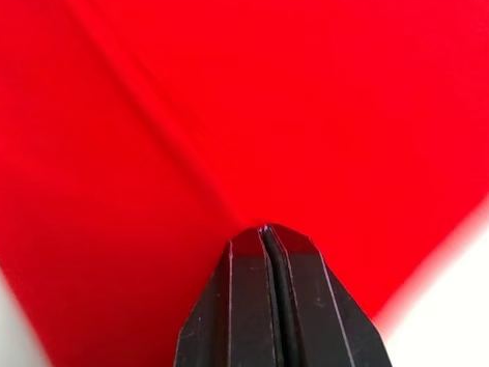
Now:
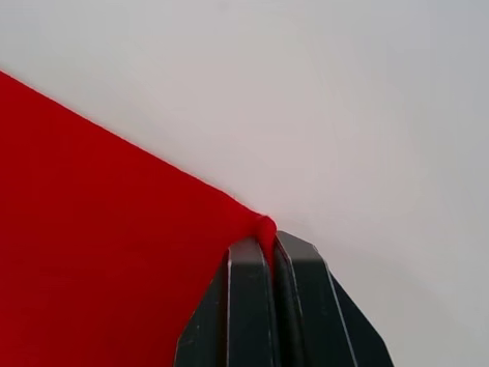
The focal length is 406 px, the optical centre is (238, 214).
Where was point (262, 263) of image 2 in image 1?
on the gripper
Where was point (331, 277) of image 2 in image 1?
on the gripper
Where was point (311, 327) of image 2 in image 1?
on the gripper
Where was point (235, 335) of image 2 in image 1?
on the gripper
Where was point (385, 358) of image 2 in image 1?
on the gripper
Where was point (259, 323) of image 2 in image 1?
on the gripper
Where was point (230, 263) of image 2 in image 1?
on the gripper
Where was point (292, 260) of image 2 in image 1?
on the gripper
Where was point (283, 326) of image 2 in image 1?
on the gripper
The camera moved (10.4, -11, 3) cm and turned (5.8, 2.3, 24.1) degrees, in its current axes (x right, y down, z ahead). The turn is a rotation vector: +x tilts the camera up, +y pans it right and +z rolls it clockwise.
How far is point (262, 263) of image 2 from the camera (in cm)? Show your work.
Same point in image 1: it moves with the camera, so can't triangulate
Depth ≈ 7.3 cm
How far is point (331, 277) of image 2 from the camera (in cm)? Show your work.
Same point in image 1: it moves with the camera, so can't triangulate
Depth ≈ 6.9 cm
